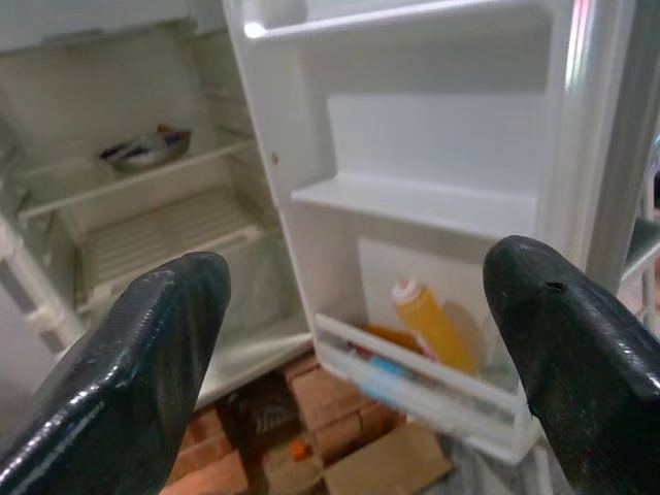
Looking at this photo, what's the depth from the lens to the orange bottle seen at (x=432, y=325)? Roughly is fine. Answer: 54 centimeters
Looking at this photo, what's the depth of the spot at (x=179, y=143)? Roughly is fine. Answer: 74 centimeters
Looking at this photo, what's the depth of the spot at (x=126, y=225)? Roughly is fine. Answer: 89 centimeters
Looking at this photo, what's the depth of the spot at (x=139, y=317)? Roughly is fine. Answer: 6 centimeters
